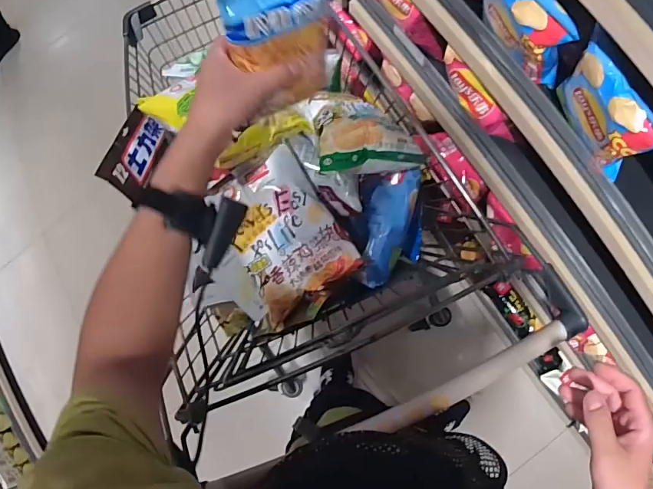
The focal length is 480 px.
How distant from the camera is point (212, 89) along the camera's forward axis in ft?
1.372

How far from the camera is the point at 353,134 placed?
64.2cm

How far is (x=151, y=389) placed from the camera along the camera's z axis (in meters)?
0.358

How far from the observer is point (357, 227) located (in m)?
0.728

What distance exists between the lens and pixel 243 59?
451mm

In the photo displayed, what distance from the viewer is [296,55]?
1.501 feet

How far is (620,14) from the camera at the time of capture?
0.338 m

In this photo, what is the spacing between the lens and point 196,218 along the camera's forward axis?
1.442 ft
